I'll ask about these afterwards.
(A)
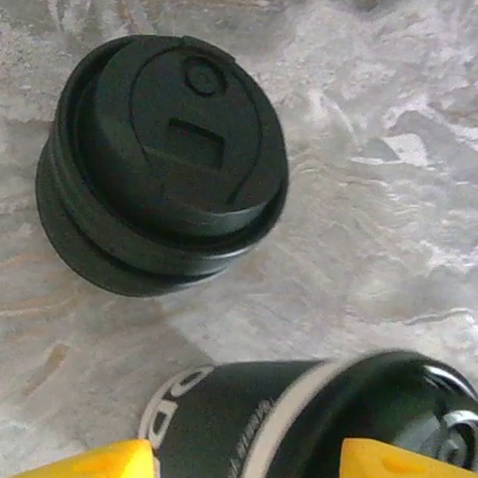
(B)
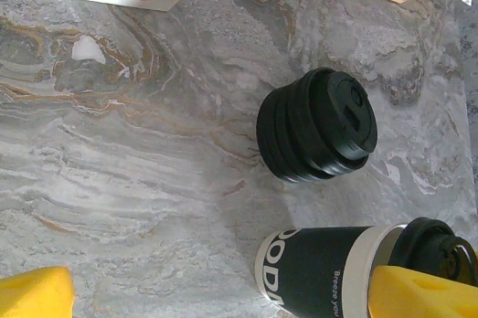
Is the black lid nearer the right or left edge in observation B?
Right.
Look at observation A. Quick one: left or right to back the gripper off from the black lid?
Right.
